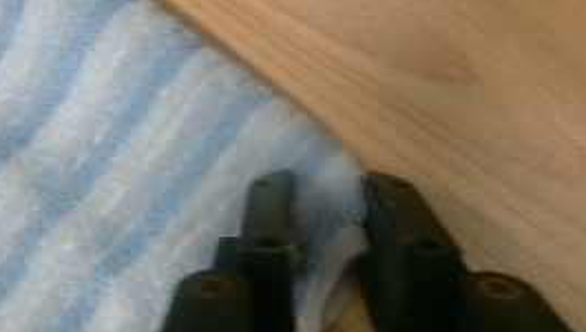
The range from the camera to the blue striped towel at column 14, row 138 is 100 mm.
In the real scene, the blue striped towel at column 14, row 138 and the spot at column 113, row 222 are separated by 28 mm, point to point.
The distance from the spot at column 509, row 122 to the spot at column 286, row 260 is 71 mm.
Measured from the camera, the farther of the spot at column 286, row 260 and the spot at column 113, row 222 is the spot at column 113, row 222.
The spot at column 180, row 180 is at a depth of 98 mm.
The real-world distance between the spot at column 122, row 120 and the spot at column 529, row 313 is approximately 82 mm.
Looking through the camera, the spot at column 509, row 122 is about 115 mm away.
